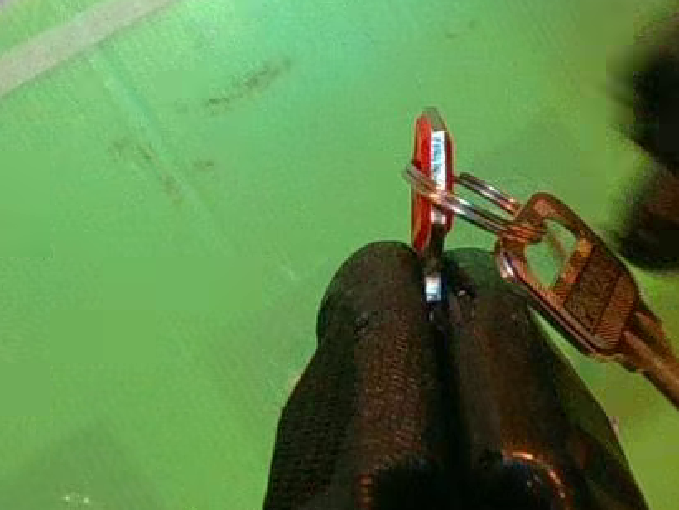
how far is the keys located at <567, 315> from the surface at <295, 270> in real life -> Measured in 3D, the distance from the surface at <295, 270> to the keys located at <567, 315> is 4.7 in.
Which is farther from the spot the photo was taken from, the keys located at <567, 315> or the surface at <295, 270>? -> Seen from the camera, of the keys located at <567, 315> and the surface at <295, 270> the further one is the surface at <295, 270>.
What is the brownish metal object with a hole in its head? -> It is a key.
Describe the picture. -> Two dark gripper fingers hold a red-headed key, joined by metal rings to another key, above a scuffed green surface.
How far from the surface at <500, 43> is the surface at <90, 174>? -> The distance of the surface at <90, 174> from the surface at <500, 43> is about 5.1 in.
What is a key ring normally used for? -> It is used to hold keys together so they are easy to carry.
